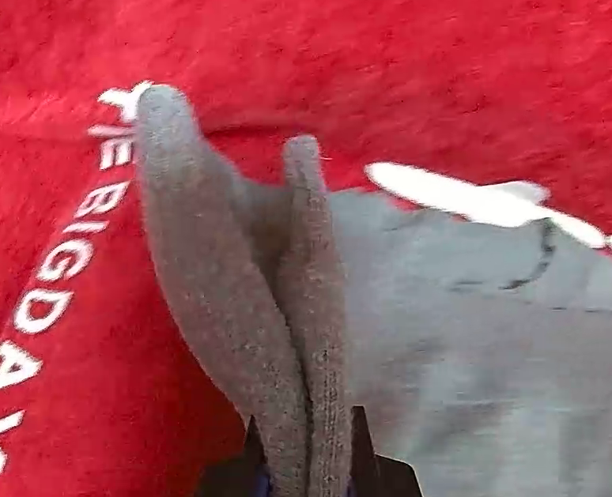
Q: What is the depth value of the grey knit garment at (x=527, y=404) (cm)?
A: 19.6
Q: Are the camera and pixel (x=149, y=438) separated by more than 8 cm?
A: Yes.
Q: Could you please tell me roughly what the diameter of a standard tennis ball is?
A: A standard tennis ball is about 6.7 centimetres in diameter.
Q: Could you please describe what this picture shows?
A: A dark gripper at the bottom edge is at a folded grey knit item, with red fabric bearing white lettering and a smoother grey fabric behind it.
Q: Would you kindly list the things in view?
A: Grey knit item, printed red fabric, smooth grey fabric, dark gripper tips
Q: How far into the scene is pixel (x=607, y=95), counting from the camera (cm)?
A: 21.7
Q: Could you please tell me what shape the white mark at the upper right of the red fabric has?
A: Long and narrow with rounded ends
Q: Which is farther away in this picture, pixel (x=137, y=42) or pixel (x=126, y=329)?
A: pixel (x=137, y=42)
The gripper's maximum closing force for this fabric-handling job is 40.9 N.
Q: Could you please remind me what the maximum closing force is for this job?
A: The maximum closing force is 40.9 N.
